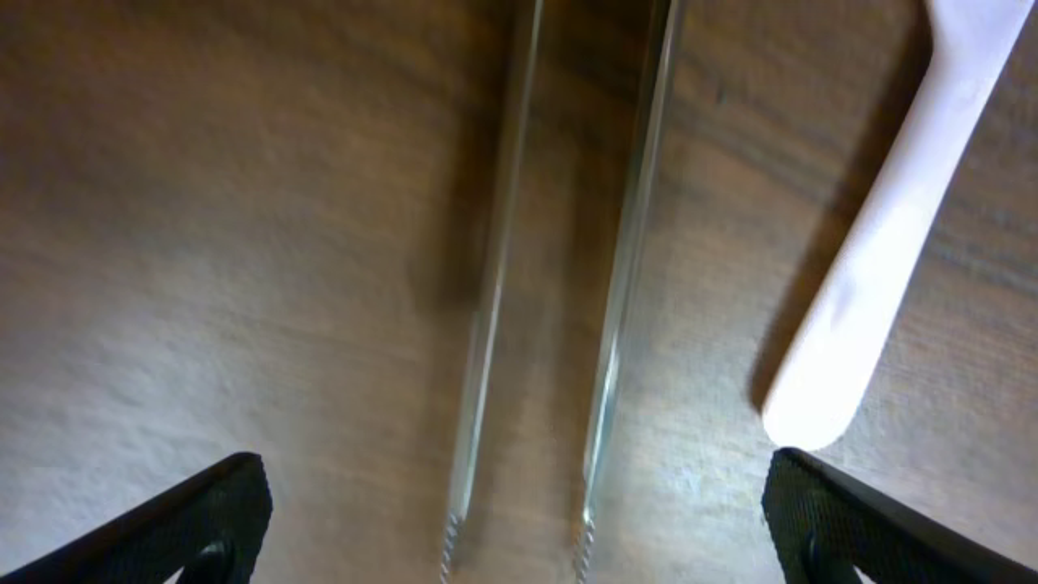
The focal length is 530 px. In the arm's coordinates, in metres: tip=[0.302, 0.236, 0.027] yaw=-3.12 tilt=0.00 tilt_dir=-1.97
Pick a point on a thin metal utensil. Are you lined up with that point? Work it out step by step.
Thin metal utensil: pixel (492, 261)
Going straight down, the gripper lands at: (517, 362)
Gap right in the image ≈ -0.005 m
Gap up in the image ≈ 0.027 m
Image right, in the arm's axes = (cos(yaw), sin(yaw)) = (cos(-3.12), sin(-3.12)) = (-1.000, -0.022)
Image up, in the arm's axes = (-sin(yaw), cos(yaw)) = (0.022, -1.000)
Move = gap right * image right + gap up * image up = -0.005 * (-1.000, -0.022) + 0.027 * (0.022, -1.000) = (0.006, -0.027) m
New position = tip + move = (0.302, 0.236) + (0.006, -0.027) = (0.308, 0.209) m
Distance to move = sqrt(0.006^2 + (-0.027)^2) = 0.028 m
Lined up (within 0.02 m)? 0.028 >= 0.02, so no
